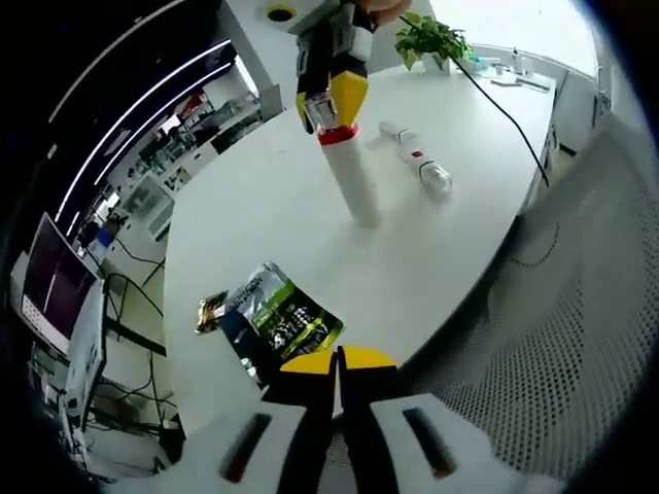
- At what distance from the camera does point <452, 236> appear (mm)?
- 221 mm
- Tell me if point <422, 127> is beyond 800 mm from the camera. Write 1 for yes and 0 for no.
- 0
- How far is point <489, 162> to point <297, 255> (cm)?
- 34.1 cm
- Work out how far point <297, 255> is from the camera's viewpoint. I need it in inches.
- 11.3 in
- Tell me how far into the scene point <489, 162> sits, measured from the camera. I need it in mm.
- 267 mm
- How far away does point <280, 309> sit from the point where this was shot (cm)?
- 24.1 cm
